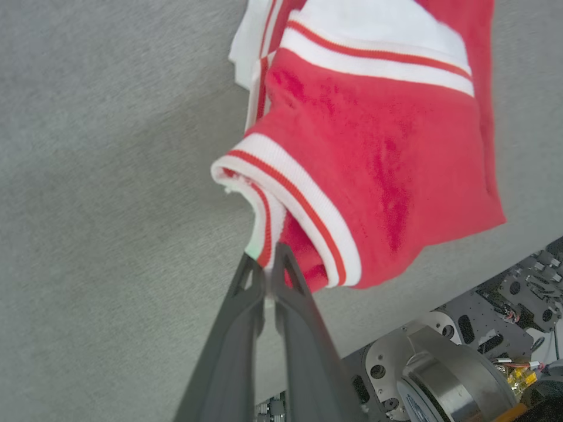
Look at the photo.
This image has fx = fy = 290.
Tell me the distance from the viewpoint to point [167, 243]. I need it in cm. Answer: 21.1 centimetres
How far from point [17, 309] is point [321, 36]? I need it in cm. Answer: 28.0 centimetres
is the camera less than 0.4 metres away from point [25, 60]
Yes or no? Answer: yes
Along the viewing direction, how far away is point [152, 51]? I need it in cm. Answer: 19.2 centimetres
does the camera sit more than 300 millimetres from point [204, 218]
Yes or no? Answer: no
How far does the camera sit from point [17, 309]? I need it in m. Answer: 0.204 metres
